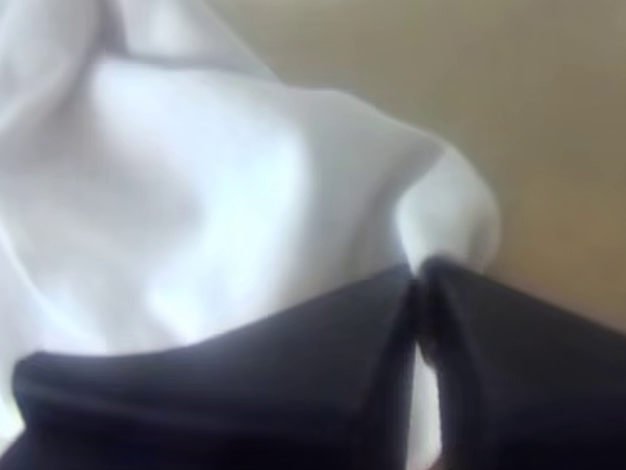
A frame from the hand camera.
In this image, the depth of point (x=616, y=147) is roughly 0.157m.
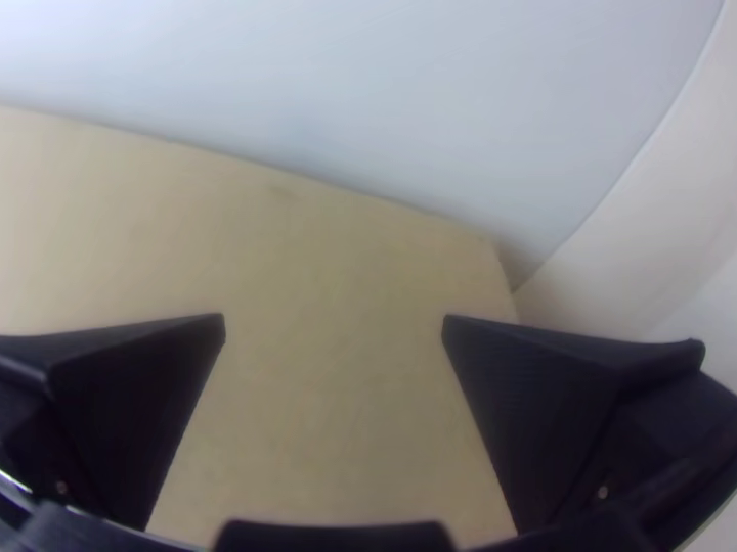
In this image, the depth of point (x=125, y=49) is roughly 0.340m.
